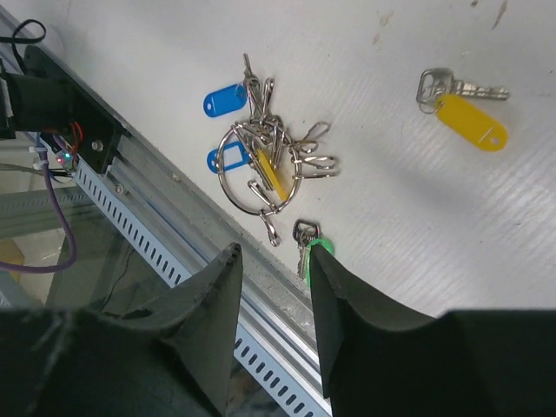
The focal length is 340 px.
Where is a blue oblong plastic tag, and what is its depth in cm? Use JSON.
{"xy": [227, 100], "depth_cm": 30.0}
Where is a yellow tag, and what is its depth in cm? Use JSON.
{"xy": [483, 130], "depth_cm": 20.5}
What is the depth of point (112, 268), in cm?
72.9
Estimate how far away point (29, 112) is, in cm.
36.2
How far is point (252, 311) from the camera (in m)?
0.334
